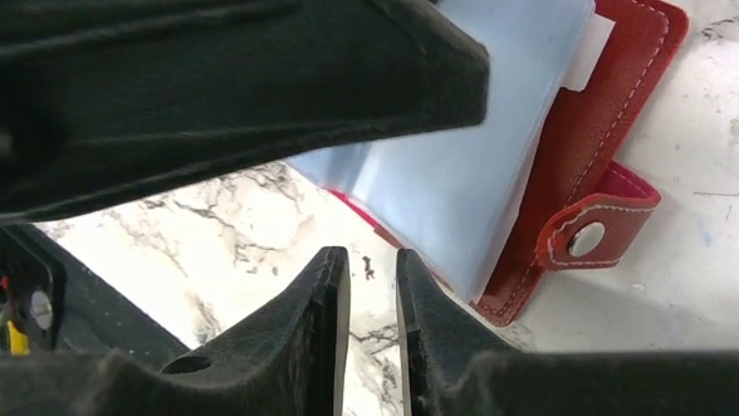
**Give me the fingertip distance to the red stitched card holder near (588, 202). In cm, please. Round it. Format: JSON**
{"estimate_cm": 6}

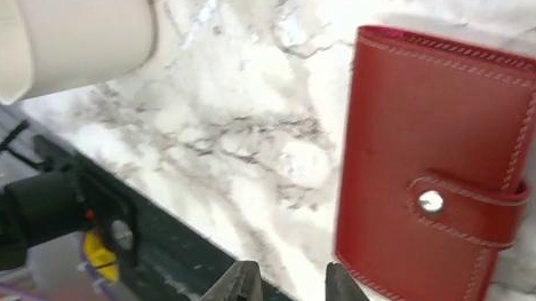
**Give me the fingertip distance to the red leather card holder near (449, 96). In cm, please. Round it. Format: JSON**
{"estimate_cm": 8}

